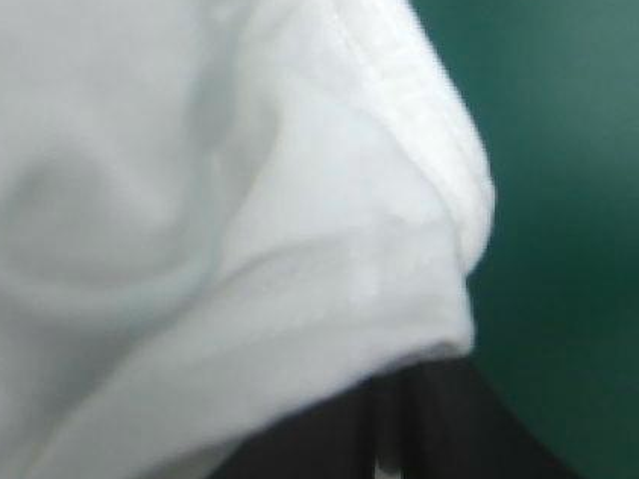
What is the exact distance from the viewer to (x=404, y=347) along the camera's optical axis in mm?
102

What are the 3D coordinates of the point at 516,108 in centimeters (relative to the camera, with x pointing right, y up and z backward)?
(2.9, 1.9, -10.6)

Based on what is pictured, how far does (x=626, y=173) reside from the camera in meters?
0.108

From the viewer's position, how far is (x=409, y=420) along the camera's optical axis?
0.097m

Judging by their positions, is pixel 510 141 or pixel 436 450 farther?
pixel 510 141

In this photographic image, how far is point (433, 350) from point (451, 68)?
40 mm

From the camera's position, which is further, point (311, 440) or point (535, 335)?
point (535, 335)

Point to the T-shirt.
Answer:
(188,217)

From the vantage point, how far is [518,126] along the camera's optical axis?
0.108 meters

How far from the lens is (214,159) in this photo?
11.9 cm

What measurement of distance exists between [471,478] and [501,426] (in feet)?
0.038

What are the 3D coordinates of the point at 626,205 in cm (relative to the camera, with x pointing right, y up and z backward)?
(4.6, 0.5, -11.0)

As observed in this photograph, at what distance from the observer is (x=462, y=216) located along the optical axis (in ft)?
0.366

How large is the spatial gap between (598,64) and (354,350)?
0.052m

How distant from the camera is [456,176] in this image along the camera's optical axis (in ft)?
0.363

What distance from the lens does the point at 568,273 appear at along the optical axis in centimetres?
11.6

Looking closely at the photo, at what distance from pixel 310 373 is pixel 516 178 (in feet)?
0.139
